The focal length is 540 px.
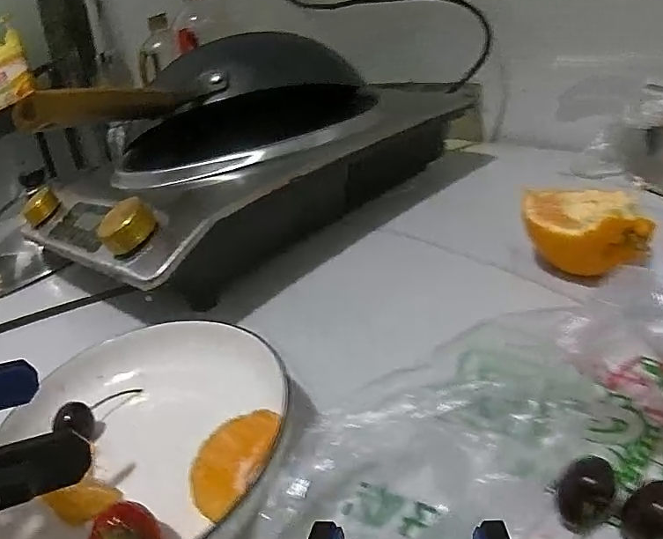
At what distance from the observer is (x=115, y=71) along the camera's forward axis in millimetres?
1041

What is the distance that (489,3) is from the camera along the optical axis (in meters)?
0.584

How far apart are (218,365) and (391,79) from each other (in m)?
0.540

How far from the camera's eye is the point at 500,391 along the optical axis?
8.57 inches

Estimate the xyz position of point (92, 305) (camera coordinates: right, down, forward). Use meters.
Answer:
(-0.217, 0.023, 0.461)

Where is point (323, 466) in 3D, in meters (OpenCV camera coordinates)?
(-0.004, 0.081, 0.216)

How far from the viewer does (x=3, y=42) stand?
92.5cm

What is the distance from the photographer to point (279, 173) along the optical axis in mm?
386

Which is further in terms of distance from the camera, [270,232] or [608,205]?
[270,232]

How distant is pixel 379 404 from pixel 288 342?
11.7 cm

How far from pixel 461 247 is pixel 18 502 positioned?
1.152ft

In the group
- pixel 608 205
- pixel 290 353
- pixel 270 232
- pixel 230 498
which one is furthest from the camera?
pixel 270 232

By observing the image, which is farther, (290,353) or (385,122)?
(385,122)

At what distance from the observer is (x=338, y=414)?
0.243 meters

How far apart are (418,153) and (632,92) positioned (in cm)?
26.0

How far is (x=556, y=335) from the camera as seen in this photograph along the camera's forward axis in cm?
19.5

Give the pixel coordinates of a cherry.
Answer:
[74,420]

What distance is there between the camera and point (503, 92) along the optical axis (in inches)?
24.71
